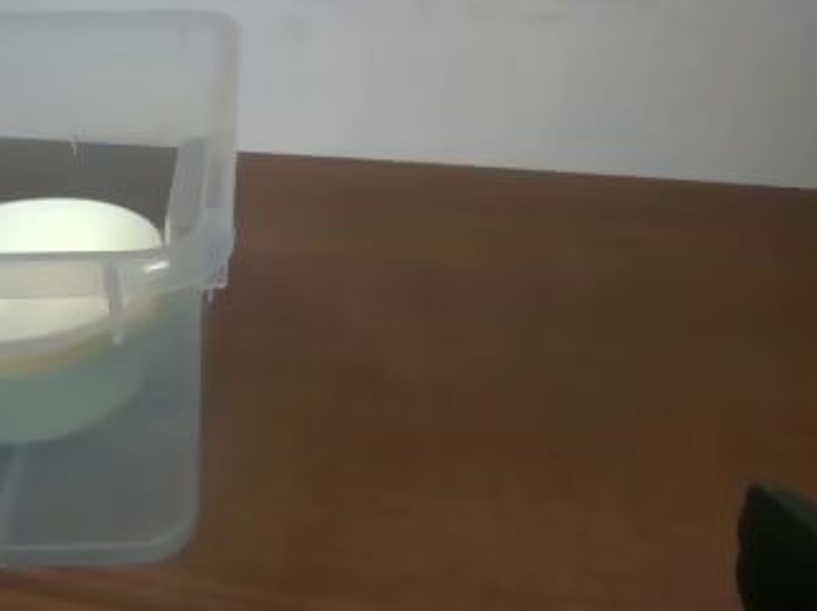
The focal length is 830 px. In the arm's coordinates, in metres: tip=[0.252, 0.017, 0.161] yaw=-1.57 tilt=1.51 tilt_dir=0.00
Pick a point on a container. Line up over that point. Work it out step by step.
Container: at (39, 107)
Spot straight below the gripper: below the image
Offset right in the image ≈ -0.154 m
Offset up in the image ≈ 0.379 m
Image right, in the arm's axes = (cos(yaw), sin(yaw)) = (cos(-1.57), sin(-1.57)) = (0.001, -1.000)
Image up, in the arm's axes = (-sin(yaw), cos(yaw)) = (1.000, 0.001)
Move = offset right × image right + offset up × image up = -0.154 × (0.001, -1.000) + 0.379 × (1.000, 0.001) = (0.379, 0.154) m
New position = tip + move = (0.252, 0.017) + (0.379, 0.154) = (0.631, 0.171) m
Distance to move = √(0.379² + 0.154²) = 0.409 m
Lined up to begin with (within 0.02 m)? 0.409 ≥ 0.02, so no
